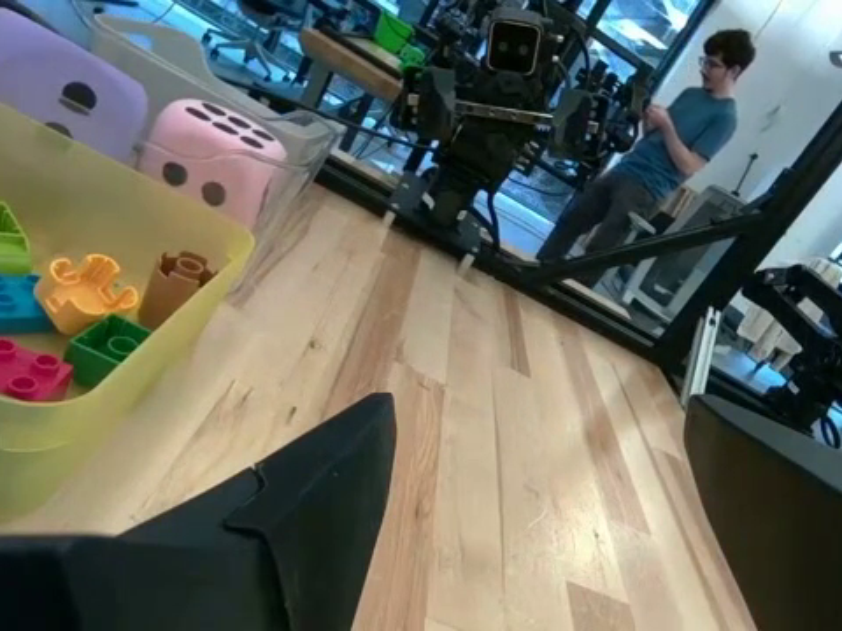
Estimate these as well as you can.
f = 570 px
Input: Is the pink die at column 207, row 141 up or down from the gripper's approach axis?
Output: up
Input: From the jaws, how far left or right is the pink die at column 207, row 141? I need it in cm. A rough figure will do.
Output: 20 cm left
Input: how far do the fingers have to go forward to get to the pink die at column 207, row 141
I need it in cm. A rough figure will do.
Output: 30 cm
